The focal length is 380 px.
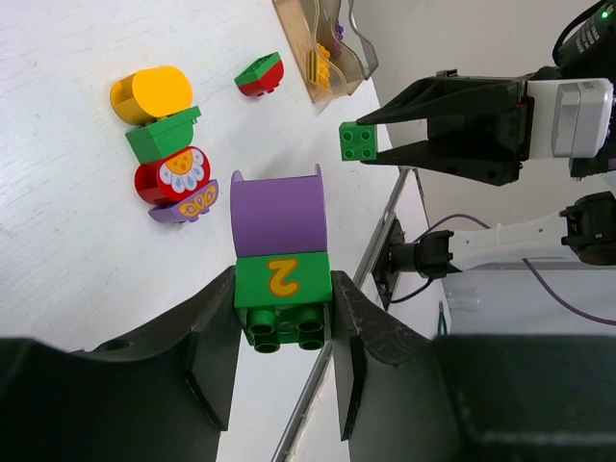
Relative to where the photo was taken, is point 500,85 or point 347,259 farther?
point 347,259

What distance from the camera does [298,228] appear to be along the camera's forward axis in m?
0.127

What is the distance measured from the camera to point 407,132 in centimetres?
95.9

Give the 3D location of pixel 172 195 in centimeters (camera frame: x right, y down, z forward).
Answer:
(-10.9, -3.3, 32.2)

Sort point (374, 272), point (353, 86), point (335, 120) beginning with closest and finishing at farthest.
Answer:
point (353, 86)
point (335, 120)
point (374, 272)

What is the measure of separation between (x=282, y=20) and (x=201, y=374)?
0.562 meters

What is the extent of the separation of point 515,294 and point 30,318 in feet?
4.149

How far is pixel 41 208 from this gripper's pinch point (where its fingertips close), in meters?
0.215

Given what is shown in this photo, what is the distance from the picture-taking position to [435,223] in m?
1.085

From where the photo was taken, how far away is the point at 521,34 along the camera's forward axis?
733mm

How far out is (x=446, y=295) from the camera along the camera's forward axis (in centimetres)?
128.1

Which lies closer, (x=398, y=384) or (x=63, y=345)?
(x=398, y=384)

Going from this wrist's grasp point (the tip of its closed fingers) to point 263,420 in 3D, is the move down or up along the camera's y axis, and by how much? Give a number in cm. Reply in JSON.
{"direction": "down", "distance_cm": 20.6}

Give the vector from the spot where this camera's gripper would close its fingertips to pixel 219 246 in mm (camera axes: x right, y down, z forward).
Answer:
(-82, -4, 259)

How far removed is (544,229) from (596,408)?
65.4cm

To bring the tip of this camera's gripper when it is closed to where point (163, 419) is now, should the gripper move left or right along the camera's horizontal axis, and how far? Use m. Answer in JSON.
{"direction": "left", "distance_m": 0.018}

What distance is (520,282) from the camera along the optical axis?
3.730ft

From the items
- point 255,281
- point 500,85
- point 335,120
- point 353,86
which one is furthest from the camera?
point 335,120

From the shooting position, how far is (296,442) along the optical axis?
501mm

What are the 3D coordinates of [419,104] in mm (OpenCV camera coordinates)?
(102, -113, 325)

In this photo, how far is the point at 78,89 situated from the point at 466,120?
31.7 centimetres

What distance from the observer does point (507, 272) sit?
112.7 centimetres

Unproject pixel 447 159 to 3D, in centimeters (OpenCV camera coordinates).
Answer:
(12.4, -6.4, 31.8)

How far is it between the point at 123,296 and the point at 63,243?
0.065 meters

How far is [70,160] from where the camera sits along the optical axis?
283 millimetres

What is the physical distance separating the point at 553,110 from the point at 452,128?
90 millimetres

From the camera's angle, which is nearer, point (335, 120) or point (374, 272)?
point (335, 120)
